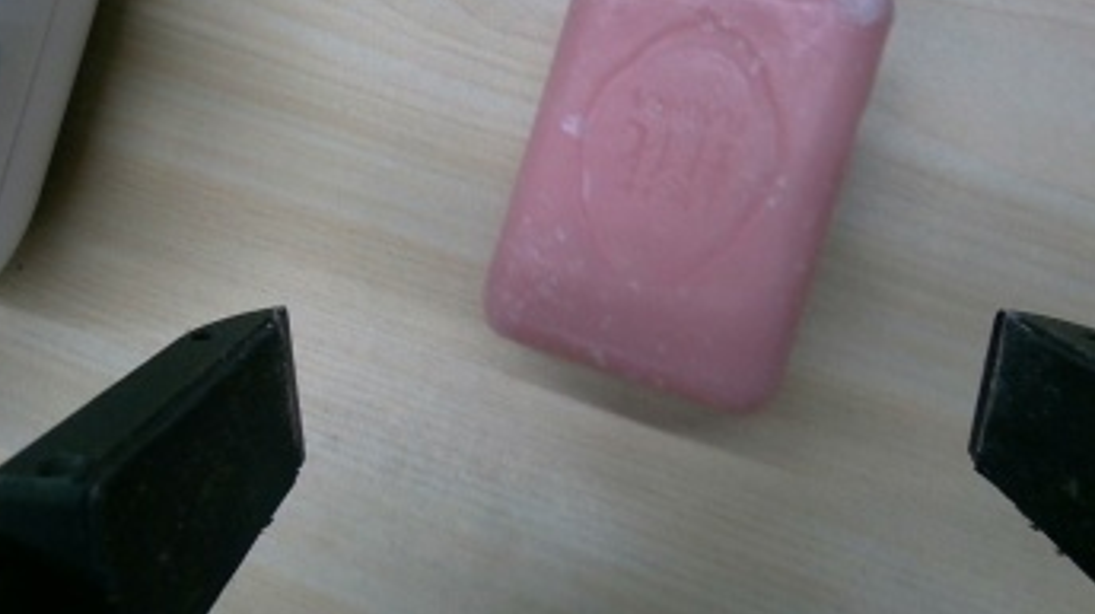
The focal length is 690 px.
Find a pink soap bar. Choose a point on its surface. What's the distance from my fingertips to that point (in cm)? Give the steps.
Where the fingertips would meet: at (626, 326), depth ≈ 11.2 cm
Pink soap bar: at (720, 46), depth ≈ 10.9 cm
Ahead = object depth - fingertip depth = 10.9 - 11.2 = -0.3 cm
Right of the fingertips ≈ 1.5 cm
Down from the fingertips ≈ -4.4 cm
Distance = √(ahead² + right² + down²) = √((-0.3)² + 1.5² + (-4.4)²) = 4.7 cm
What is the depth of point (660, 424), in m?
0.138
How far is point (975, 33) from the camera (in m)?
0.128
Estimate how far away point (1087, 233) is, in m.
0.124
